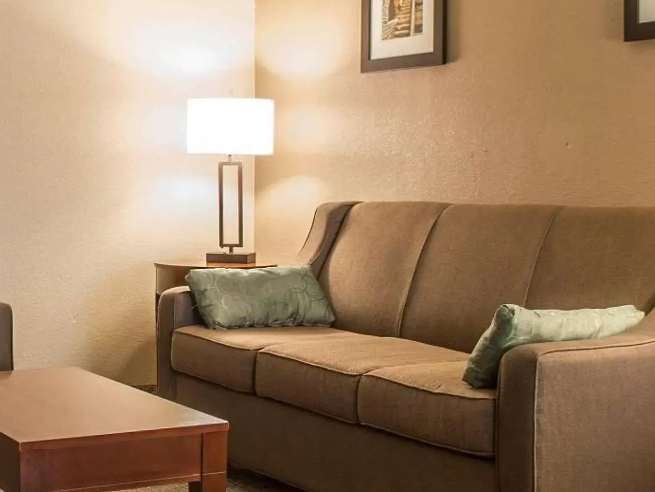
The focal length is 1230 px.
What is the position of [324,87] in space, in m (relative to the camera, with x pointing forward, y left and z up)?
(5.34, 0.01, 0.69)

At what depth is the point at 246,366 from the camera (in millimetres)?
3955

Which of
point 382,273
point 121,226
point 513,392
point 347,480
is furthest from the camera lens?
point 121,226

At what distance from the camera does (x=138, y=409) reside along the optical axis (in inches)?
118

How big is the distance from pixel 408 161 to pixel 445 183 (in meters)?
0.25

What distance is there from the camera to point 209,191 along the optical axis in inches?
225

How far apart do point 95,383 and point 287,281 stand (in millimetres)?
1215

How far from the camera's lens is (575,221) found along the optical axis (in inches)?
151

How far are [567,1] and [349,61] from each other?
4.13 feet

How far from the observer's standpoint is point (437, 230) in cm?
432

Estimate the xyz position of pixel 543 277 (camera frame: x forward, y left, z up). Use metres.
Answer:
(3.84, -0.66, -0.10)

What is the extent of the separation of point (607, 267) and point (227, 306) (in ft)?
4.40

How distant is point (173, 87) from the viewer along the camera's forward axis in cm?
559

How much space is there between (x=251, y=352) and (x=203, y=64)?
2.11 m

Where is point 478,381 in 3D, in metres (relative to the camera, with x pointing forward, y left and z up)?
(3.13, -0.38, -0.34)

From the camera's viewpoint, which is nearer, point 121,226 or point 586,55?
point 586,55

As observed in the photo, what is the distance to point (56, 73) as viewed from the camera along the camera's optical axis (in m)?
5.26

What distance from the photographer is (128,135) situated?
215 inches

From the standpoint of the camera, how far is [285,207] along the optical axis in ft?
18.4

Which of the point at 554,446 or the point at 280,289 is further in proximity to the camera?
the point at 280,289

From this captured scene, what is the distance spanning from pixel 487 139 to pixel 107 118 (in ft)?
6.00

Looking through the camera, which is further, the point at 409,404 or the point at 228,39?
the point at 228,39

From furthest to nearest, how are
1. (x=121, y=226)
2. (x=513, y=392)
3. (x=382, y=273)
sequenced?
1. (x=121, y=226)
2. (x=382, y=273)
3. (x=513, y=392)
